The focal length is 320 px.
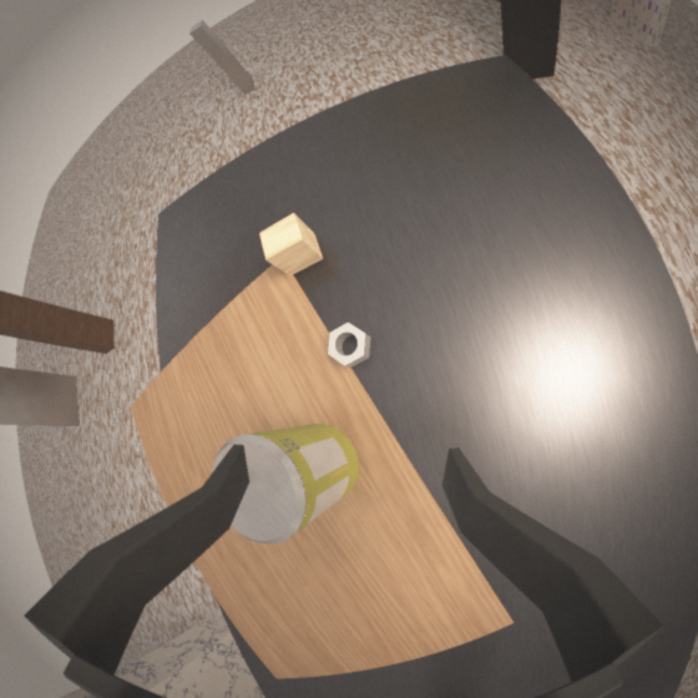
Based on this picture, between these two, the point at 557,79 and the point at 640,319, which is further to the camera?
the point at 557,79

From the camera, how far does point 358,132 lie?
324 mm

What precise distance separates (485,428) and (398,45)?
188.3cm

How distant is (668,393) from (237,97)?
2.255m

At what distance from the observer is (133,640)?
1224 millimetres

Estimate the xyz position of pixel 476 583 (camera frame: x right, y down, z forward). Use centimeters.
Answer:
(11.4, 20.9, 21.5)

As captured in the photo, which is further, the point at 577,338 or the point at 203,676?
the point at 203,676

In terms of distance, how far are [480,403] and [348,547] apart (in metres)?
0.179

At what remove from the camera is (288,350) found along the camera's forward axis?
0.308m

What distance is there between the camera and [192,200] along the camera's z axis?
40.9cm

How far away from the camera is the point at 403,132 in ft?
0.998

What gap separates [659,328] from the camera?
19.1 cm

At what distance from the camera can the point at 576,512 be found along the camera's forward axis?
199 mm

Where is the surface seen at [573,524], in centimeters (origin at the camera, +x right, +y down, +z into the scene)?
(19.3, 15.0, 19.8)

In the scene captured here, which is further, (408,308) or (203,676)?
(203,676)

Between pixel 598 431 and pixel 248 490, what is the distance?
27.3 cm

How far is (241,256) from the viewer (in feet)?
1.154
